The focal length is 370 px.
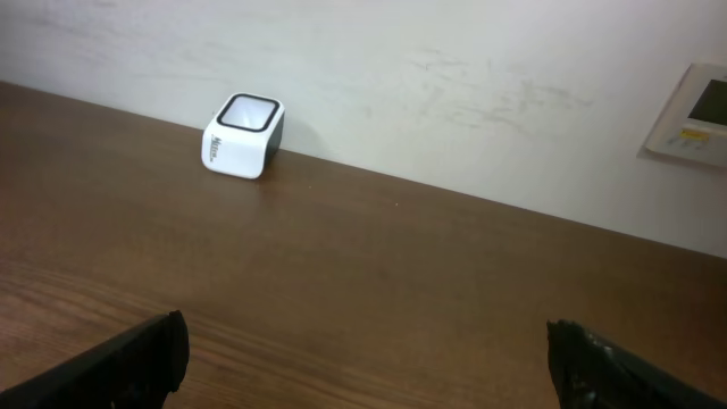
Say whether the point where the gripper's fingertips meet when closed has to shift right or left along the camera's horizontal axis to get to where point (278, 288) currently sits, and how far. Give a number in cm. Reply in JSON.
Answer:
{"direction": "left", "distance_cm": 7.7}

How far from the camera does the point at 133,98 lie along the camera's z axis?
660 millimetres

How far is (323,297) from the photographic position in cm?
35.2

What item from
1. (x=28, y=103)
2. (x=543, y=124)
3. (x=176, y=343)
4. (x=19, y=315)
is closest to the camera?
(x=176, y=343)

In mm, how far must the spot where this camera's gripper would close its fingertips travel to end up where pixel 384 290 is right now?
290

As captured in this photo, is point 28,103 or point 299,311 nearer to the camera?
point 299,311

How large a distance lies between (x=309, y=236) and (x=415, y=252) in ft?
0.422

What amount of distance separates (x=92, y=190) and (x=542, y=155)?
2.060 ft

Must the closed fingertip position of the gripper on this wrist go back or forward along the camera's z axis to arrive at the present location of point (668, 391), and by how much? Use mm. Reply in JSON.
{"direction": "back", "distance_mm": 34}

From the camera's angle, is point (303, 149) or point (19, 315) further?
point (303, 149)

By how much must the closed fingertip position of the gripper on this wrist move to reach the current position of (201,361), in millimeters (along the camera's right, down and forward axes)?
(-116, 82, 175)

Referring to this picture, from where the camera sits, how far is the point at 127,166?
50.0cm

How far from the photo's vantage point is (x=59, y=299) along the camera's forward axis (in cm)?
29.4

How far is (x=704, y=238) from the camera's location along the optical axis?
0.594 metres

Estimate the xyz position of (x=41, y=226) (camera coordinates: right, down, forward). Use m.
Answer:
(-0.318, 0.023, 0.364)

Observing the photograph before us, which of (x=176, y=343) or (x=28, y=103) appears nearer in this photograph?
(x=176, y=343)

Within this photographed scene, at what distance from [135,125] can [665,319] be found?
0.808 m

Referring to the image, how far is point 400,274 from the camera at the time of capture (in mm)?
406

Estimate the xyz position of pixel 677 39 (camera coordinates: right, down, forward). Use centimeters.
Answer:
(42.0, -21.7, 48.4)

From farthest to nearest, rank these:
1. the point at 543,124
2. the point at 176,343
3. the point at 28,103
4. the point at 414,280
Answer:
1. the point at 28,103
2. the point at 543,124
3. the point at 414,280
4. the point at 176,343

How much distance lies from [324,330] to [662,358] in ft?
1.121

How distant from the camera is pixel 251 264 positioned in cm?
37.4

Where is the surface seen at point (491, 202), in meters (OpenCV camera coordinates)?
(0.220, -0.001, 0.618)

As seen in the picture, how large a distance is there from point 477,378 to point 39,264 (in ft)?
1.285

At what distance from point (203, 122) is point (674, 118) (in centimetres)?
73.9

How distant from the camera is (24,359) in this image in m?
0.248

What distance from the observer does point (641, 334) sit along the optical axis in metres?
0.393
